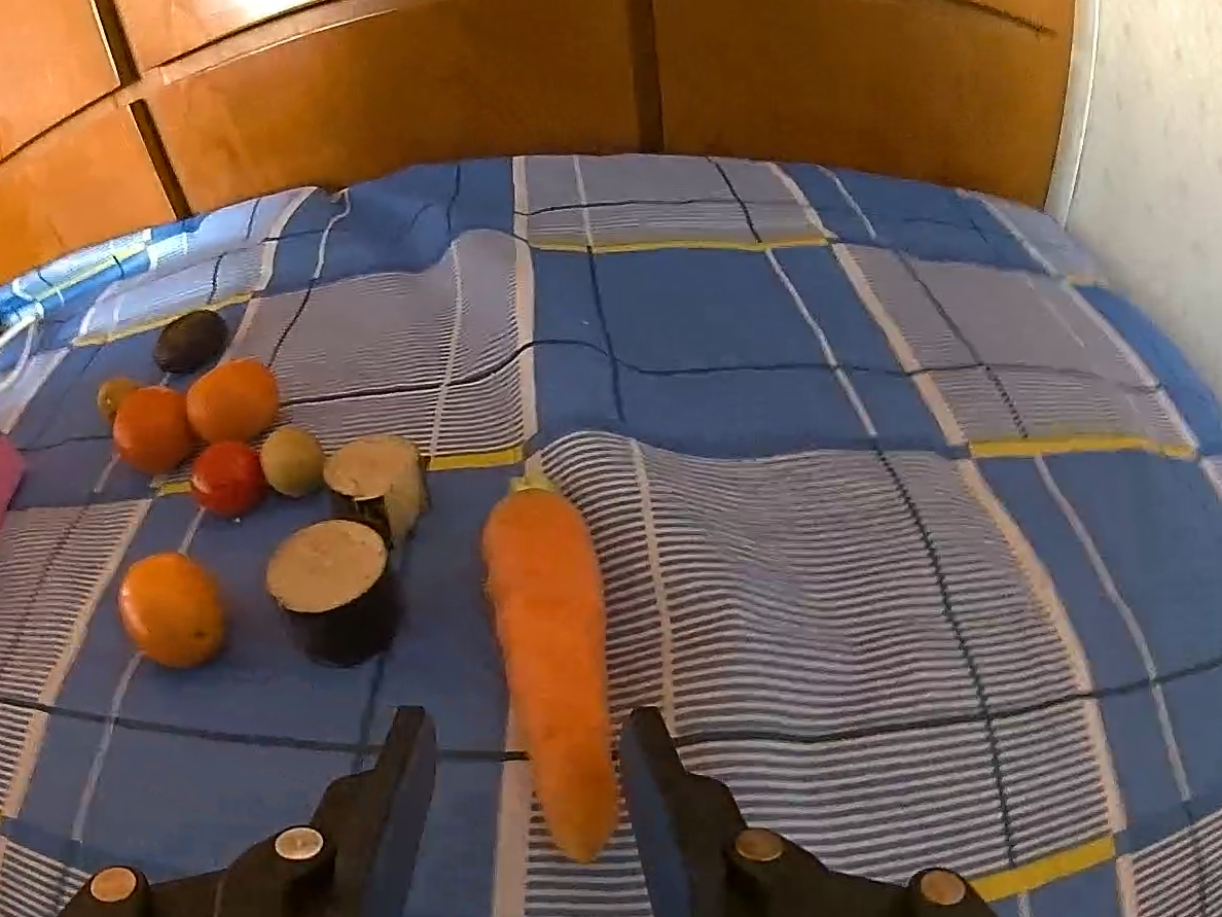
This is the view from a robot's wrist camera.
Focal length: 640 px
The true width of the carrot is 0.024 m.
